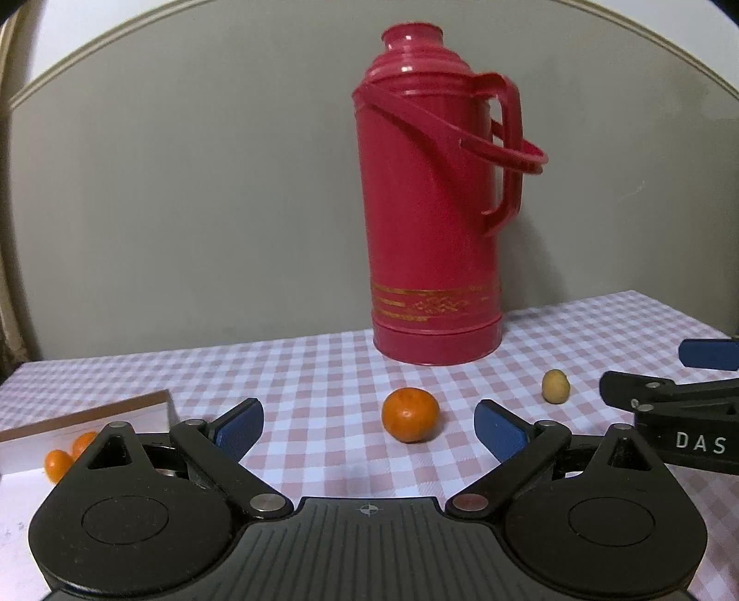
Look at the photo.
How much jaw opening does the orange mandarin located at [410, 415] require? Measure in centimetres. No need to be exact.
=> The span of the orange mandarin located at [410, 415] from edge to edge is 4 cm.
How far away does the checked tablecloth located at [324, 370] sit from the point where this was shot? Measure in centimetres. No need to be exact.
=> Seen from the camera, the checked tablecloth located at [324, 370] lies at a depth of 36 cm.
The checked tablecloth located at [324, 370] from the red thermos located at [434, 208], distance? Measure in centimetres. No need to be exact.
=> The direct distance between the checked tablecloth located at [324, 370] and the red thermos located at [434, 208] works out to 20 cm.
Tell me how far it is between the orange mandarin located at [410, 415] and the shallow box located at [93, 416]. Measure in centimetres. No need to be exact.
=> Measured point to point, the orange mandarin located at [410, 415] and the shallow box located at [93, 416] are 26 cm apart.
